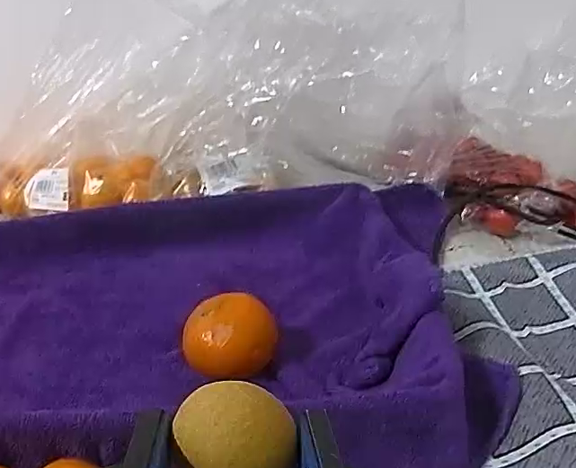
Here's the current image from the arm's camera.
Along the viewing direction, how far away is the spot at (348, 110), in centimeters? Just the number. 37.3
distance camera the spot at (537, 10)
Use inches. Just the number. 18.3
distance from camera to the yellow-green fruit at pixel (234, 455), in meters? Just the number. 0.102
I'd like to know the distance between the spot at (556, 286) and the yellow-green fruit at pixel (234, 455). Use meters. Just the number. 0.243
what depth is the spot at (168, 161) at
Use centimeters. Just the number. 41.0
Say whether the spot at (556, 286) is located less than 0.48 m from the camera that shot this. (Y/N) Y.
